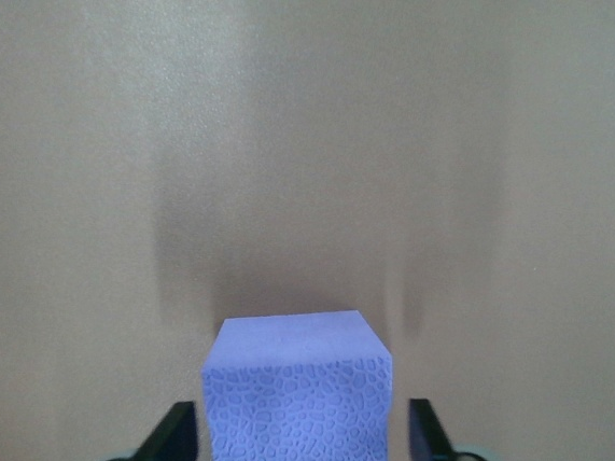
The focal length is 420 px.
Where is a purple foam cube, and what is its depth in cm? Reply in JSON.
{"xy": [297, 387], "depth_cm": 12.8}
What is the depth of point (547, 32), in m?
0.18
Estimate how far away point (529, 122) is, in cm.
18.7
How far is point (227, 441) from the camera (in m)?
0.13
